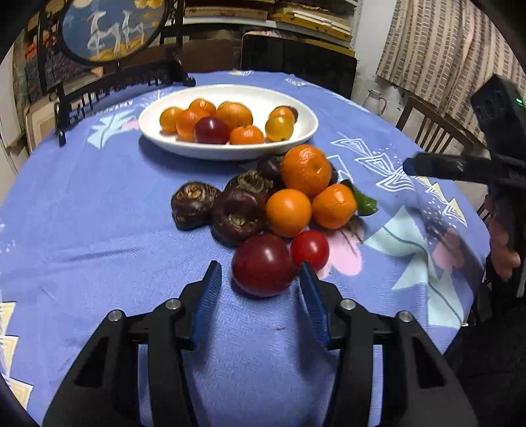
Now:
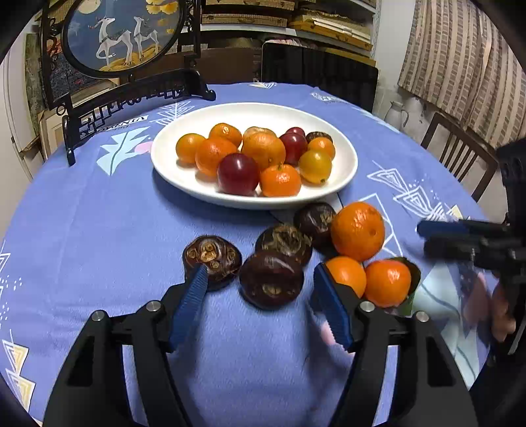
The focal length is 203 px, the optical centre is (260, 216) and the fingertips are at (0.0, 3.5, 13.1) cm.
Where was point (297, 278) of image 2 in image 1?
[258, 207]
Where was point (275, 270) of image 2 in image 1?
[239, 198]
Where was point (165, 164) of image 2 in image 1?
[150, 132]
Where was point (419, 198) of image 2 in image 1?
[382, 162]
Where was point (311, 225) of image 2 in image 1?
[271, 170]
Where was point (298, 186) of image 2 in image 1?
[261, 141]
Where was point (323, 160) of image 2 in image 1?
[285, 123]
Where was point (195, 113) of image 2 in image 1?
[176, 94]
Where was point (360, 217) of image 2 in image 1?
[304, 155]
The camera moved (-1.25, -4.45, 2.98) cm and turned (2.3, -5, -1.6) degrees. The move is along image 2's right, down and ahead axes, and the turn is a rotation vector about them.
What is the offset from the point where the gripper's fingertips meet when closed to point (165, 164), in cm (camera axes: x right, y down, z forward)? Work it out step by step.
Same point in image 1: (150, 132)
Lens distortion: too large to triangulate
Estimated depth ≈ 19.8 cm
Right of the camera ≈ -10.4 cm
Down from the camera ≈ -5.6 cm
Offset = (right, down, depth) − fingertips = (-10.4, -5.6, 19.8) − (0.0, 3.5, 13.1) = (-10.4, -9.1, 6.7) cm
Between the fingers? no
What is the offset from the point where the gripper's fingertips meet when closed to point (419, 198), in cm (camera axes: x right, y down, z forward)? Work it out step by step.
Same point in image 1: (382, 162)
Lens distortion: too large to triangulate
Estimated depth ≈ 23.5 cm
Right of the camera ≈ 24.0 cm
Down from the camera ≈ -2.7 cm
Offset = (right, down, depth) − fingertips = (24.0, -2.7, 23.5) − (0.0, 3.5, 13.1) = (24.0, -6.2, 10.4) cm
Between the fingers? no
